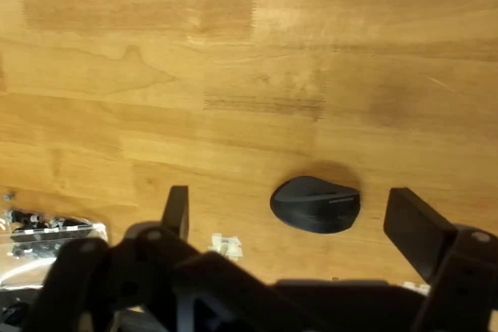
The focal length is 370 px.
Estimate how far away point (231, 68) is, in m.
0.413
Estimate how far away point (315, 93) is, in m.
0.403
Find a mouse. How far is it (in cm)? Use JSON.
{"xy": [316, 205], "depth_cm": 42.1}
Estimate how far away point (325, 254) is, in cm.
49.6
